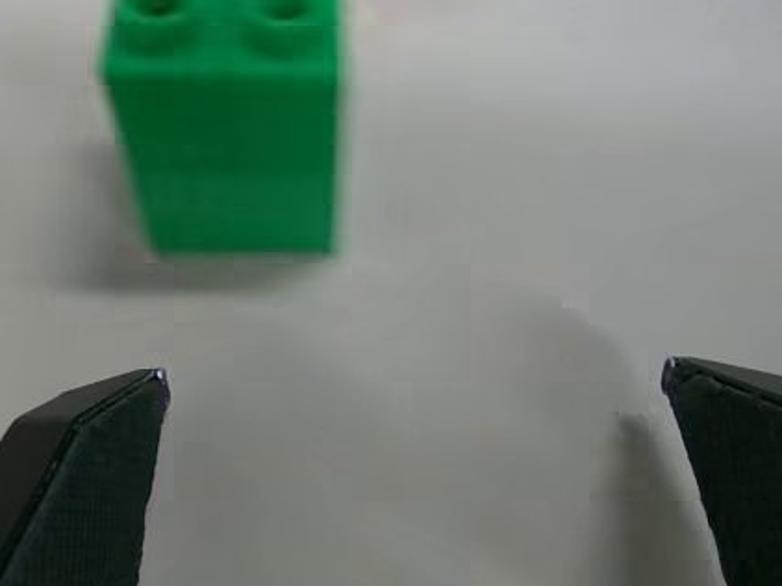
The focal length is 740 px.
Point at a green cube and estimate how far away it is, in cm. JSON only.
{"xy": [223, 47], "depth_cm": 9.4}
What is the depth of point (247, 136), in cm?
10.1
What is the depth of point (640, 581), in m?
0.094
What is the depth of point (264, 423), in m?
0.103
